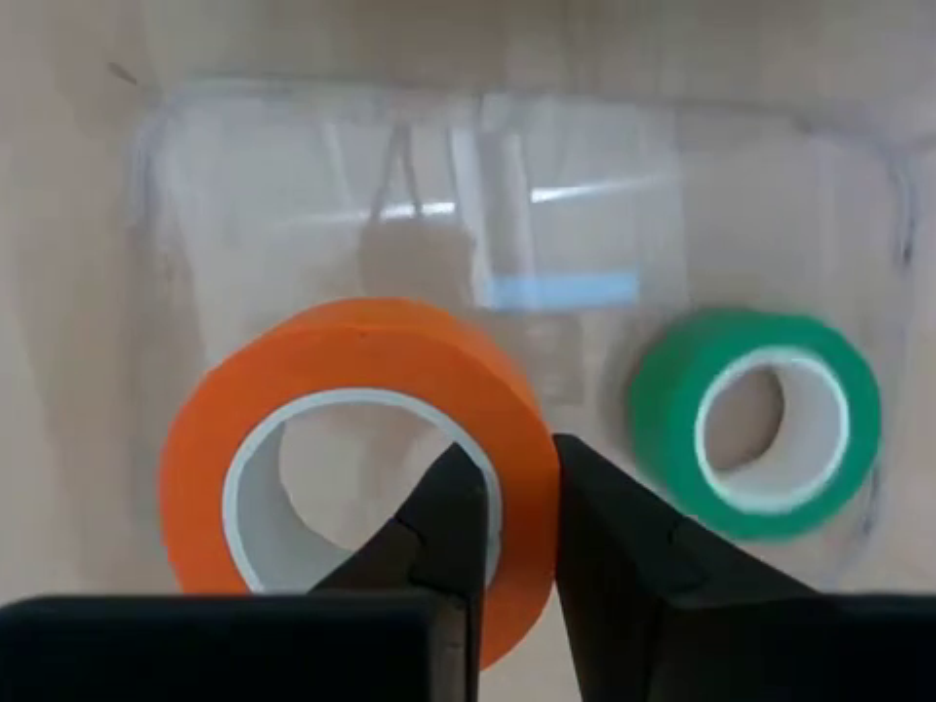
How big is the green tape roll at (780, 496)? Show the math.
True span ≈ 6.5 cm
Edges: (629, 417), (878, 430)
Span in the image = √((878 − 629)² + (430 − 417)²) = 249 px
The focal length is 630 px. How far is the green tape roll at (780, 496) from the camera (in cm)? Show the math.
Depth = focal length × true span ÷ span in the image = 630 × 6.5 ÷ 249 = 16.4 cm
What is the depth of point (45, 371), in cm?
17.2
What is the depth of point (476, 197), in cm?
17.5
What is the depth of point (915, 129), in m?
0.18
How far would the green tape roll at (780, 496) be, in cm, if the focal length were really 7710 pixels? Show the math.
Depth = focal length × true span ÷ span in the image = 7710 × 6.5 ÷ 249 = 201.3 cm
